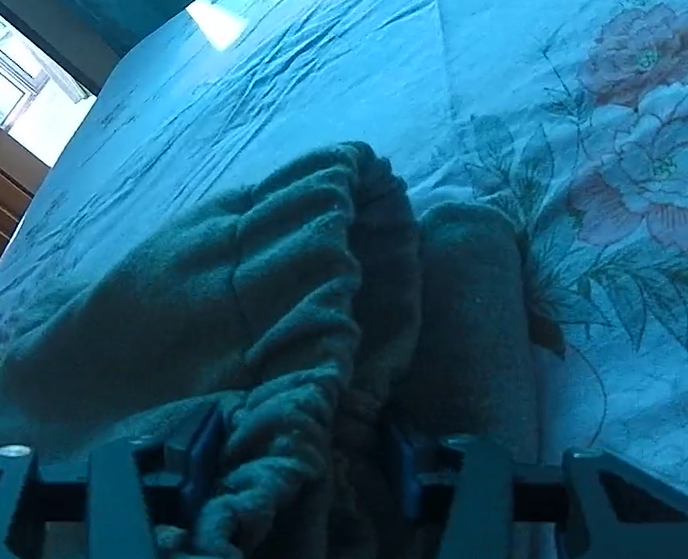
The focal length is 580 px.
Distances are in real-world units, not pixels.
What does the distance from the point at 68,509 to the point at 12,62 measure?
4.379 m

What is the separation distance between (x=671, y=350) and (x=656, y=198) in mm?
47

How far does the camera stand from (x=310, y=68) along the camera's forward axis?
1.282 feet

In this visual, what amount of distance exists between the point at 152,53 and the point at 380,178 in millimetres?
1121

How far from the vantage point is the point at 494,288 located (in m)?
0.144

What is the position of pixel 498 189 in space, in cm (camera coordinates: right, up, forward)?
(5.3, 3.1, 19.5)

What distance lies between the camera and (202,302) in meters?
0.147

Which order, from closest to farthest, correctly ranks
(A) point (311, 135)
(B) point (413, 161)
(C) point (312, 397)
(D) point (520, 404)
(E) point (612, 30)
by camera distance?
(C) point (312, 397) → (D) point (520, 404) → (E) point (612, 30) → (B) point (413, 161) → (A) point (311, 135)

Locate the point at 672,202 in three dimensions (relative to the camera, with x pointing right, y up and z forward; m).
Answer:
(0.091, 0.021, 0.143)

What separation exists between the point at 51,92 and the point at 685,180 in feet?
13.926

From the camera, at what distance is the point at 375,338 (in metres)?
0.132

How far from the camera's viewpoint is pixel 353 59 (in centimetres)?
35.4

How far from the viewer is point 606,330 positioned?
13.9 cm

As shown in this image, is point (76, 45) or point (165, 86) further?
point (76, 45)

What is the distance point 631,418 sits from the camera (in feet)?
0.400

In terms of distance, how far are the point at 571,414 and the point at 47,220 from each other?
2.720ft

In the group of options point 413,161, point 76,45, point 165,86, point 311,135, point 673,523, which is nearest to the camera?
point 673,523

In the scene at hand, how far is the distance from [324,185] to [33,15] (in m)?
2.027

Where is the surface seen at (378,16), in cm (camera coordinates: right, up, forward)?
(2.5, 17.7, 36.7)

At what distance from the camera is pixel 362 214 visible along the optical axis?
144mm

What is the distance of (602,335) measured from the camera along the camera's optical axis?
0.457ft

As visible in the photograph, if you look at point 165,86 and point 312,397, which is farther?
point 165,86

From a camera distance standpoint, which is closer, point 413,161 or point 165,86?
point 413,161
